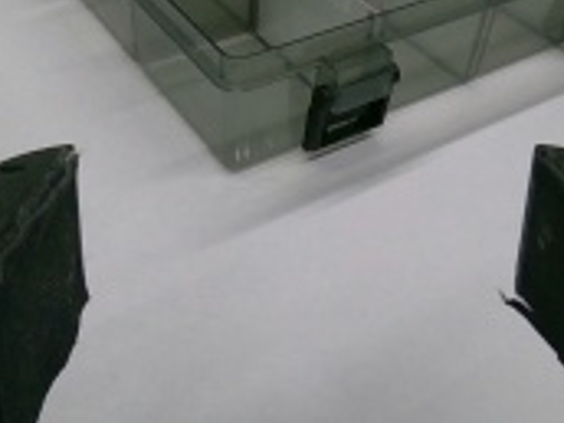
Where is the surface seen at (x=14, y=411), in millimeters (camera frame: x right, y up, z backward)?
(-30, -22, -78)

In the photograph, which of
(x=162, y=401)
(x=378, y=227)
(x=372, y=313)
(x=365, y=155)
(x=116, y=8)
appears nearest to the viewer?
(x=162, y=401)

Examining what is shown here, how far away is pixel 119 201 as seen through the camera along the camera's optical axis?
20.4 centimetres

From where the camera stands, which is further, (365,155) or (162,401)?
(365,155)

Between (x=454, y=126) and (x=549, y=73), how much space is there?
5.2cm

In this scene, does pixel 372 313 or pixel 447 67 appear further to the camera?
pixel 447 67

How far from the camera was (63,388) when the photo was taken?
6.36 inches

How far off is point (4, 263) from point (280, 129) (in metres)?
0.143

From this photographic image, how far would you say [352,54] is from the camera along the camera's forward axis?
20.3 cm

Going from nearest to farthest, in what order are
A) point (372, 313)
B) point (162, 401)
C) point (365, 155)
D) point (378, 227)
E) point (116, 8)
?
point (162, 401) → point (372, 313) → point (378, 227) → point (365, 155) → point (116, 8)

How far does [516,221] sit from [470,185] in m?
0.018

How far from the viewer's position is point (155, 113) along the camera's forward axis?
23.2 centimetres

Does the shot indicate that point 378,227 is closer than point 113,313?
No

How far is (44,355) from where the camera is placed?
0.089 meters

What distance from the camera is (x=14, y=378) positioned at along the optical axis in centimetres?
7.8

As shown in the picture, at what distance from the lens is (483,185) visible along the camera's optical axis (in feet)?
0.713

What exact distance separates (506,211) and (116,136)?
0.121 meters

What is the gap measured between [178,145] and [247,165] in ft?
0.077

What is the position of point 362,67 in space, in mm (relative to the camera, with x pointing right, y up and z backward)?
(23, 42, -205)

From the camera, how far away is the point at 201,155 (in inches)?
8.63

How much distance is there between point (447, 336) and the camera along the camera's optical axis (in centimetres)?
17.8

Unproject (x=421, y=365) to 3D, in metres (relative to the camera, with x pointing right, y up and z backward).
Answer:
(0.033, -0.037, -0.172)

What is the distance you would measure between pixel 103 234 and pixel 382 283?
0.077 m
